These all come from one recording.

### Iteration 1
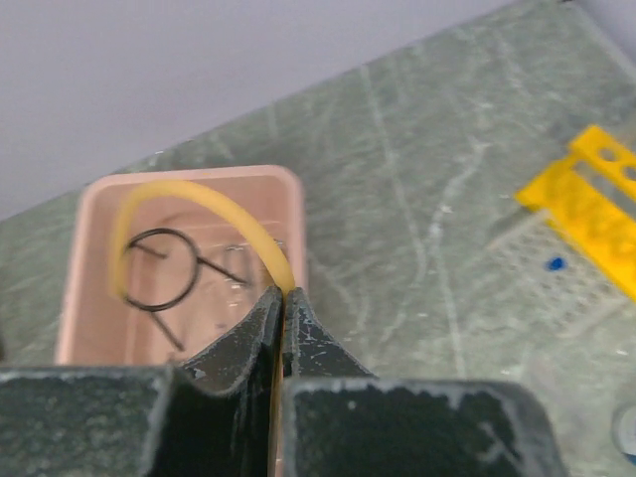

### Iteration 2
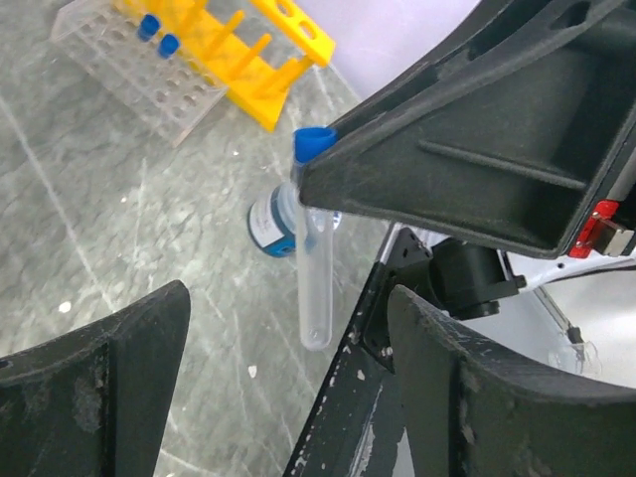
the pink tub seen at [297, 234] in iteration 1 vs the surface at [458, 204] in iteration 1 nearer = the pink tub seen at [297, 234] in iteration 1
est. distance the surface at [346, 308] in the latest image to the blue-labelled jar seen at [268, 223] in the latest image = 0.143 meters
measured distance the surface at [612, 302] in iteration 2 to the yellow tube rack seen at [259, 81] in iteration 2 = 0.827 meters
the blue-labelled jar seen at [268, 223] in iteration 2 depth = 0.399 meters
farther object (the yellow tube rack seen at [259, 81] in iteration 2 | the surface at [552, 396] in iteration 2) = the yellow tube rack seen at [259, 81] in iteration 2
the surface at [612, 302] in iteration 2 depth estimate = 0.874 meters
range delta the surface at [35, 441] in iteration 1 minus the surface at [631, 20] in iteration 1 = -0.612 meters
